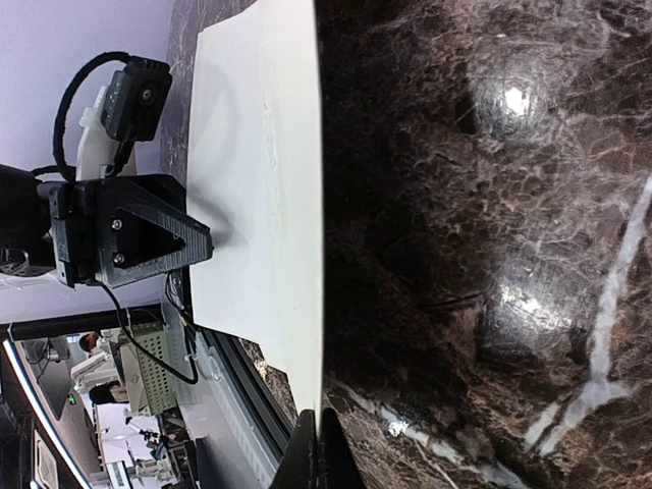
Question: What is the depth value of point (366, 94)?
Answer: About 0.110 m

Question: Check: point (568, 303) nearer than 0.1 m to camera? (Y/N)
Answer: Y

